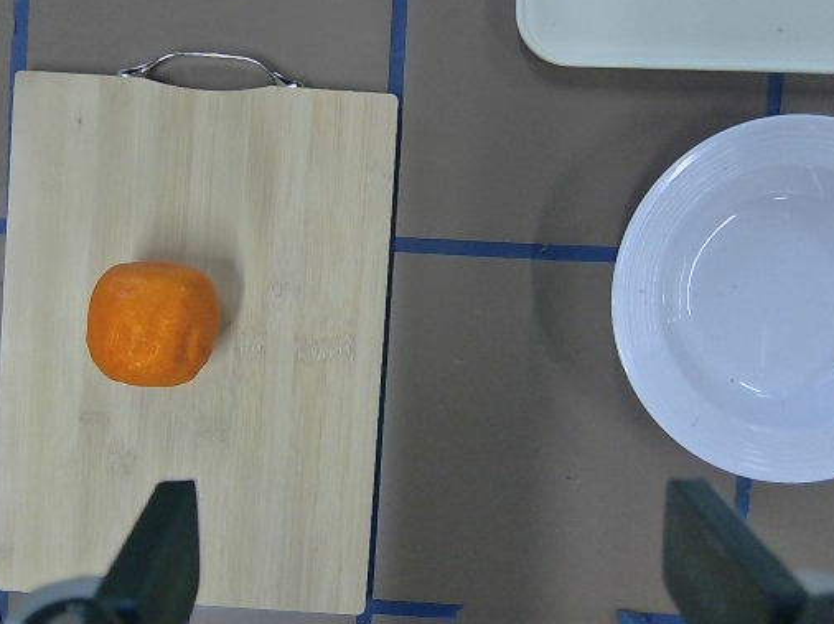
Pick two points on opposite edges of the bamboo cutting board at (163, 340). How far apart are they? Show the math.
Actual span ≈ 24.5 cm
Edges: (2, 331), (382, 354)
Span in pixels = √((382 - 2)² + (354 - 331)²) = 381 px
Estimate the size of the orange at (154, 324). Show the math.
Actual span ≈ 7.3 cm
Edges: (88, 324), (220, 324)
Span in pixels = 220 - 88 = 132 px
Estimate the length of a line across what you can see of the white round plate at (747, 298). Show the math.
Actual span ≈ 21.3 cm
Edges: (748, 124), (748, 476)
Span in pixels = 476 - 124 = 352 px
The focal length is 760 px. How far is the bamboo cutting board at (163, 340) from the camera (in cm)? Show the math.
Depth = focal length × actual span / span in pixels = 760 × 24.5 / 381 = 48.9 cm
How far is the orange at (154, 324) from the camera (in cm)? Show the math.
Depth = focal length × actual span / span in pixels = 760 × 7.3 / 132 = 42.0 cm
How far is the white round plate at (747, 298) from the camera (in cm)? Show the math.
Depth = focal length × actual span / span in pixels = 760 × 21.3 / 352 = 46.0 cm
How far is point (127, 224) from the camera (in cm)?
48.8
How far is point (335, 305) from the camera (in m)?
0.488
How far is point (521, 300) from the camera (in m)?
0.493
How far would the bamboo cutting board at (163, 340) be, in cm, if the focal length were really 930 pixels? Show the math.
Depth = focal length × actual span / span in pixels = 930 × 24.5 / 381 = 59.8 cm
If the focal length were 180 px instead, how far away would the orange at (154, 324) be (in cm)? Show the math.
Depth = focal length × actual span / span in pixels = 180 × 7.3 / 132 = 10.0 cm
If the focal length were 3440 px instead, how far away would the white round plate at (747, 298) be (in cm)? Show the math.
Depth = focal length × actual span / span in pixels = 3440 × 21.3 / 352 = 208.2 cm
